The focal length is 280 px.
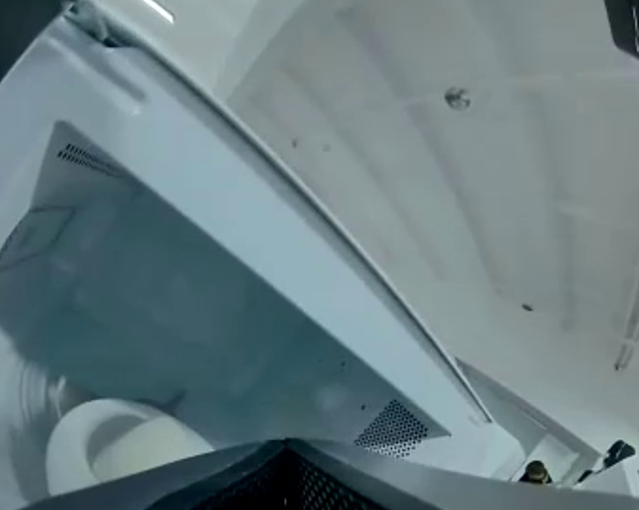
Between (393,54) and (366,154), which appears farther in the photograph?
(366,154)

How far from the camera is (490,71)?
2376 millimetres

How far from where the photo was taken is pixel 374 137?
13.085 feet

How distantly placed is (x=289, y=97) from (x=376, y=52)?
1.687 m

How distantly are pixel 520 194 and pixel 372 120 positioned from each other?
6.730 ft

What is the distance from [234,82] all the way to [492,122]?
2605 millimetres

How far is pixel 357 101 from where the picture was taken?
3.638m

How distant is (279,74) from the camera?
388.5 cm

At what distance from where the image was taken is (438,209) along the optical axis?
435.3 cm

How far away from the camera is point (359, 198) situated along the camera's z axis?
17.414 ft

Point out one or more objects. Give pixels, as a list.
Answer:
- white bowl (107, 440)

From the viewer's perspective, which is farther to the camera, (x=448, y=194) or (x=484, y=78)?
(x=448, y=194)

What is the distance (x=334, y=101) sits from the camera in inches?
150.41

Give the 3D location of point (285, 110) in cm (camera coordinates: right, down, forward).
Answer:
(-49.9, -234.8, 449.2)

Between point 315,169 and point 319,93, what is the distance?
1693mm

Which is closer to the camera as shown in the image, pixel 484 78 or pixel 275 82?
pixel 484 78

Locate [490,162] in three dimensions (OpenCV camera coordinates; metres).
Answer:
(2.006, -1.125, 3.202)

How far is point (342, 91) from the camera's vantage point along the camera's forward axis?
143.06 inches
